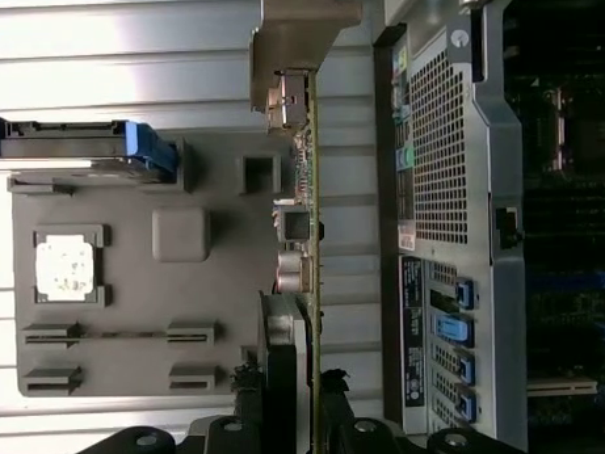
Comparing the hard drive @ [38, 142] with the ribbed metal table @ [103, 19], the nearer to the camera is the hard drive.
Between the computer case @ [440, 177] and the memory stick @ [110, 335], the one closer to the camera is the computer case.
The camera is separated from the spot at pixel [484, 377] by 27 cm.
